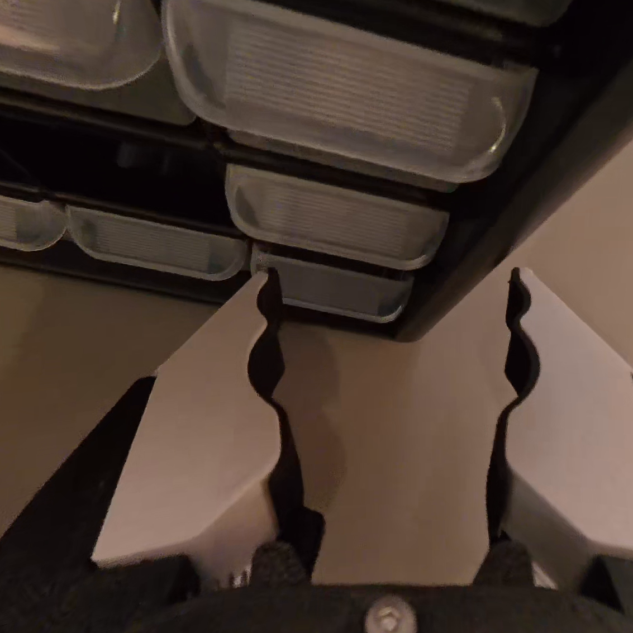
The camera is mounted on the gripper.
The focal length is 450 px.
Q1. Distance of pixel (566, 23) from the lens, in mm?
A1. 55

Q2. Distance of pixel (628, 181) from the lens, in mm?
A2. 227

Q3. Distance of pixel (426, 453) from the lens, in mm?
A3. 195

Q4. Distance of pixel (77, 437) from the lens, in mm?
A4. 201

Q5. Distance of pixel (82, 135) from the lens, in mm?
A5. 145

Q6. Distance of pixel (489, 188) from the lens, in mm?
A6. 85

